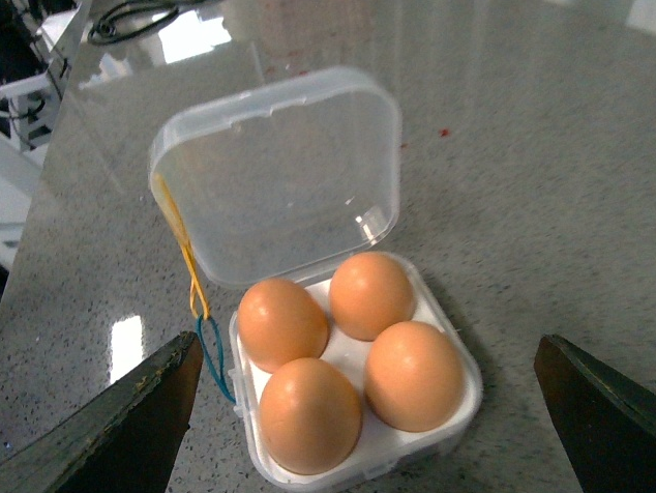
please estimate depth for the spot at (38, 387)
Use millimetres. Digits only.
240
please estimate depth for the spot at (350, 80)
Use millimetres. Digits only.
149
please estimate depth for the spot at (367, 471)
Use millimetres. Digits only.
154
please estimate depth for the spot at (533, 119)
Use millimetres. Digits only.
361
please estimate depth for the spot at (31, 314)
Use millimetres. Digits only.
284
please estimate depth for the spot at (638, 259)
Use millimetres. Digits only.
239
